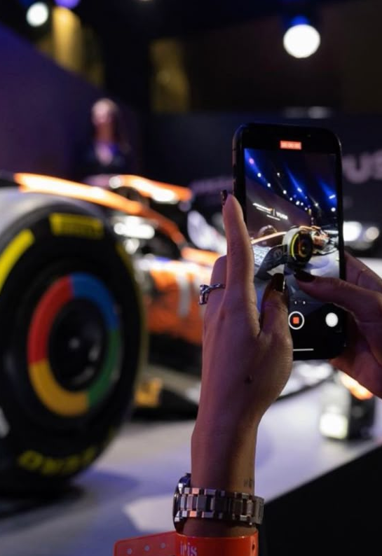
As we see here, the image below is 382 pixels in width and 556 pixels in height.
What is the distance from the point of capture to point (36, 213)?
4.30 ft

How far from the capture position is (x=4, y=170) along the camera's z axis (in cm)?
140

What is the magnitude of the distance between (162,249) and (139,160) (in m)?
2.95

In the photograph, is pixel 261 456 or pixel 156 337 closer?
pixel 261 456

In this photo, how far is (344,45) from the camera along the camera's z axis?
510 cm

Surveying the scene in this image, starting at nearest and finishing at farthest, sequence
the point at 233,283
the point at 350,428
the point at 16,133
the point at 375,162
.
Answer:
the point at 233,283 < the point at 16,133 < the point at 350,428 < the point at 375,162

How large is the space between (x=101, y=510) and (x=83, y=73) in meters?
2.22

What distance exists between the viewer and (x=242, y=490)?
52cm

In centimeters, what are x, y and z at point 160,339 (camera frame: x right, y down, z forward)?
(-10, 19, 213)

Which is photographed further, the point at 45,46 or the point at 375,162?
the point at 375,162

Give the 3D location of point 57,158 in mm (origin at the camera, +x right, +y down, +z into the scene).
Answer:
(-387, -348, 1987)

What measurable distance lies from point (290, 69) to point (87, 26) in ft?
12.6

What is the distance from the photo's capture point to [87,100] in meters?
2.69

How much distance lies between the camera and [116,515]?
1.27m

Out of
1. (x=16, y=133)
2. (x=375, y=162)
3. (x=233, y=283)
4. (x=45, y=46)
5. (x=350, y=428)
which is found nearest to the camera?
(x=233, y=283)

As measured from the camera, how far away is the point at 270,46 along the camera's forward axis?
4922 mm

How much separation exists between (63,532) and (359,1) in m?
4.99

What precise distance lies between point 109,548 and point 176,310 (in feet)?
3.47

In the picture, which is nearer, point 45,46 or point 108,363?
point 108,363

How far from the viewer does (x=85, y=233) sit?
4.65 ft

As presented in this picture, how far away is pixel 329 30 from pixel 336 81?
38 cm

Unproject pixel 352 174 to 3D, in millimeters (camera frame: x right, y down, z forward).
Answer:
(1168, -749, 4896)

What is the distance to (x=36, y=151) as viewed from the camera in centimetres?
186
